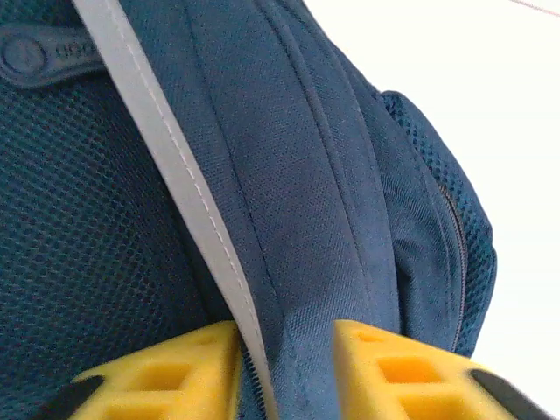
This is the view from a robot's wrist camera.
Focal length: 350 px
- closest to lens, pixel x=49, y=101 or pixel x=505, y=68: pixel x=49, y=101
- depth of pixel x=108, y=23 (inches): 2.4
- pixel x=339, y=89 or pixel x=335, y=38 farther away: pixel x=335, y=38
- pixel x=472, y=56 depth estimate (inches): 9.6
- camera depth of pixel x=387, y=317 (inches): 4.7
